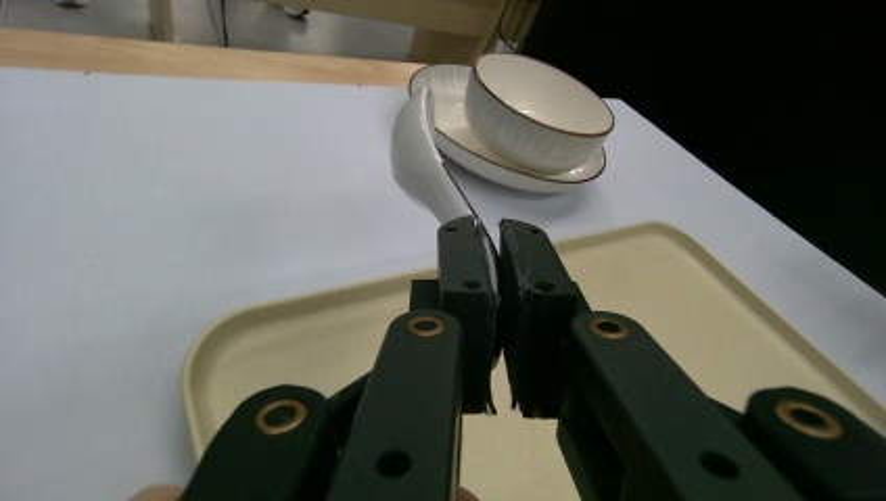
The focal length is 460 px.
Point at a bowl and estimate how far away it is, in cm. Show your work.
Position in the image: (542, 138)
Endpoints: (470, 76), (595, 151)
Span in the image = sqrt((595 - 470)^2 + (151 - 76)^2) = 146 px
Physical span ≈ 10.4 cm
Distance = focal length * physical span / span in the image = 460 * 10.4 / 146 = 32.8 cm
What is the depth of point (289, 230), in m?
0.258
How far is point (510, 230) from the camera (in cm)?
10.8
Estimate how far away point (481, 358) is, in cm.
8.3
